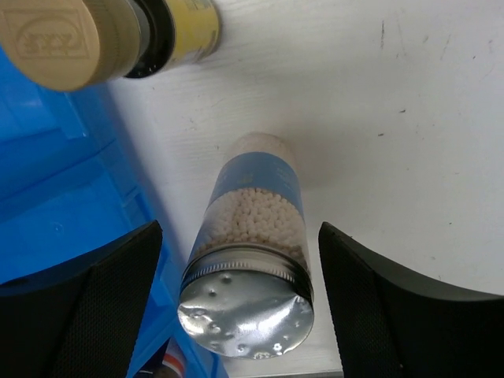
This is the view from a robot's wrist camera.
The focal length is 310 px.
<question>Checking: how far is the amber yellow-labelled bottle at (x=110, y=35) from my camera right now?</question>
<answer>Along the camera's viewing axis, the amber yellow-labelled bottle at (x=110, y=35) is 82 millimetres out.</answer>
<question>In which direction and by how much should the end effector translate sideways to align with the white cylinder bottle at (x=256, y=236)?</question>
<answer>The horizontal offset in the image from the tool tip to the white cylinder bottle at (x=256, y=236) is 8 millimetres right.</answer>
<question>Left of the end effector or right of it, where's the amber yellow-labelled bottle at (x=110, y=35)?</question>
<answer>With respect to the fingers, the amber yellow-labelled bottle at (x=110, y=35) is located on the left.</answer>
